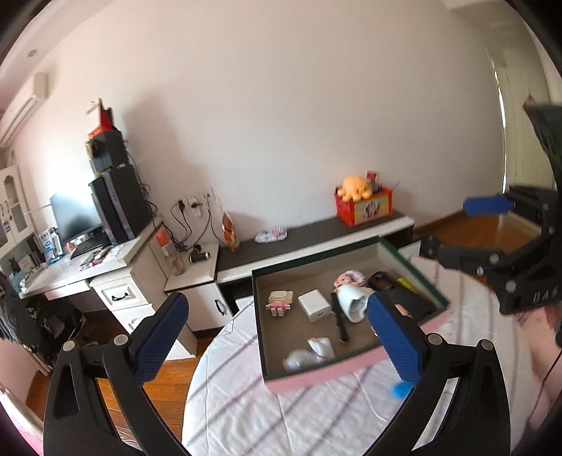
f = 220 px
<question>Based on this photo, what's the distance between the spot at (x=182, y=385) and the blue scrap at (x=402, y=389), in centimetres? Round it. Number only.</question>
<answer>117</answer>
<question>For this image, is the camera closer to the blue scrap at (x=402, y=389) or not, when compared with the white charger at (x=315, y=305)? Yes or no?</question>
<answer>yes</answer>
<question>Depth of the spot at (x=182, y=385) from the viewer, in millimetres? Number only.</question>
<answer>880</answer>
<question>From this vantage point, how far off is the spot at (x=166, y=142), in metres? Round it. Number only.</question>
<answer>1.07</answer>
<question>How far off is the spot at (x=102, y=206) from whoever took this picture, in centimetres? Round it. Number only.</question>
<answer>81</answer>
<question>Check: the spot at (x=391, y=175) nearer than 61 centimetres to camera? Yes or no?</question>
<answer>no</answer>
